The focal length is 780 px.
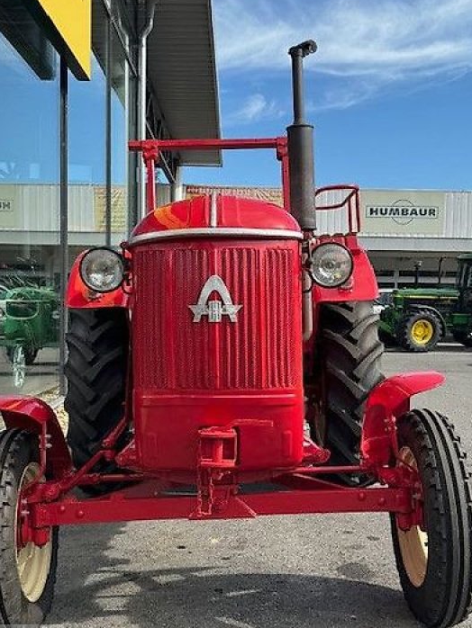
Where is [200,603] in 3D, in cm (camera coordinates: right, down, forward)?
(-15, 123, 328)

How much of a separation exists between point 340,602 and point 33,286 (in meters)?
4.98

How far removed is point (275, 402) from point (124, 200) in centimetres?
893

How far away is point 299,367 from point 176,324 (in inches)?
19.7

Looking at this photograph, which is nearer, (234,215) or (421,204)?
(234,215)

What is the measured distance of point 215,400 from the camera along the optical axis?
282 centimetres

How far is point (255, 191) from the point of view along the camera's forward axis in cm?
1087

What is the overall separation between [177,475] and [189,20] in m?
10.8

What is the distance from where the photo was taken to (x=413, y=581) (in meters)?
3.17

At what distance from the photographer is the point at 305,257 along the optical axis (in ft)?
10.3

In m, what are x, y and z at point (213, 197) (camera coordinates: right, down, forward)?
(-0.09, -0.45, 3.03)

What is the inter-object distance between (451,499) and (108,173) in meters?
8.27

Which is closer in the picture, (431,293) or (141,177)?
(141,177)

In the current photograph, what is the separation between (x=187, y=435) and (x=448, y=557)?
3.46 feet

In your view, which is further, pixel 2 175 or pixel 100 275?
pixel 2 175

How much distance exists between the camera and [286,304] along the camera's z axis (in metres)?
2.89

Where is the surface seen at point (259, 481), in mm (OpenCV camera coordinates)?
(94, 665, 3074)

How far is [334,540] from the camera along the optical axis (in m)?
4.17

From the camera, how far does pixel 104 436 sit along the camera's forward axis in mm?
3798

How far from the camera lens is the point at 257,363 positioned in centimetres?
285

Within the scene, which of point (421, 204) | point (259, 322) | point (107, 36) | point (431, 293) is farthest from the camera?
point (421, 204)

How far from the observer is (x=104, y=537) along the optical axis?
4.23 metres

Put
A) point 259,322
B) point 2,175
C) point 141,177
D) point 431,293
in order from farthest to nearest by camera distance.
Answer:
point 431,293
point 141,177
point 2,175
point 259,322
